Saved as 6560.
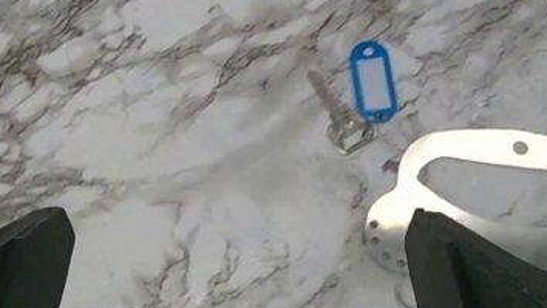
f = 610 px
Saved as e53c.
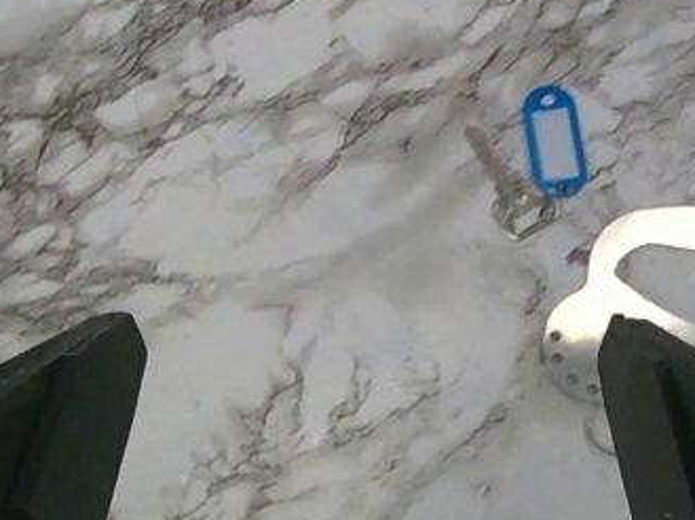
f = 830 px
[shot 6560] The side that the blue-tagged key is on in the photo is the right.
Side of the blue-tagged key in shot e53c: right.
